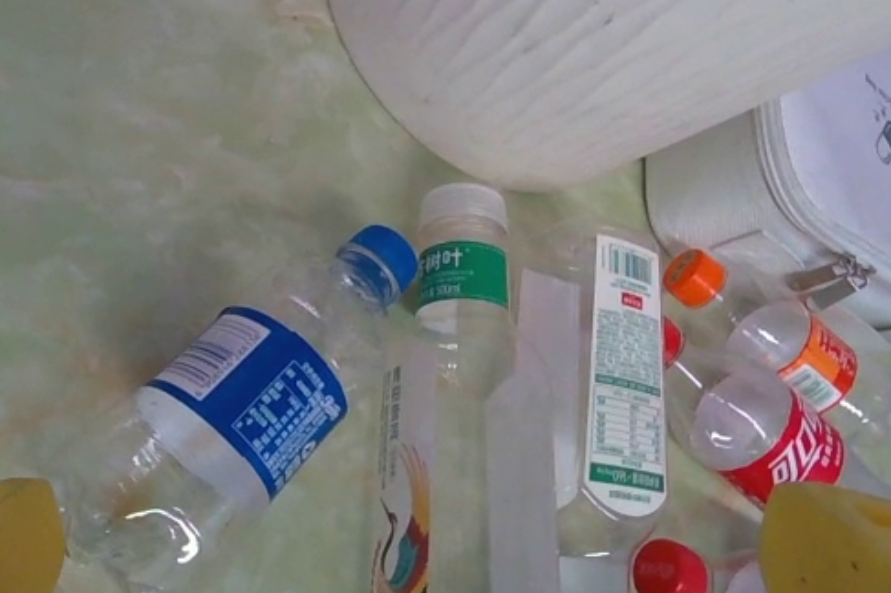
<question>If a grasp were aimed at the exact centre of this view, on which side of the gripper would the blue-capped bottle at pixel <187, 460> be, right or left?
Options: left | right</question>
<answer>left</answer>
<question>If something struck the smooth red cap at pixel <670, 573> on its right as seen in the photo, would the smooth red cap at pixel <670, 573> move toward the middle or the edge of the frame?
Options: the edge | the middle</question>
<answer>the middle</answer>
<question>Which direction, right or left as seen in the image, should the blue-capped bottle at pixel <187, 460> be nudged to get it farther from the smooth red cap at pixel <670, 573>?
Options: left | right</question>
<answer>left</answer>
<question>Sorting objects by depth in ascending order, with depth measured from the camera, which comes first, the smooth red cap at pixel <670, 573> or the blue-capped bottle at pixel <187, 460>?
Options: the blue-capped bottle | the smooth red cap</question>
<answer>the blue-capped bottle</answer>
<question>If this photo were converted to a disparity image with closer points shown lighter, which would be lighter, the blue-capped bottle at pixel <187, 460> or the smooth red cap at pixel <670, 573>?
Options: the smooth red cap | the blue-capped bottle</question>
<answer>the blue-capped bottle</answer>
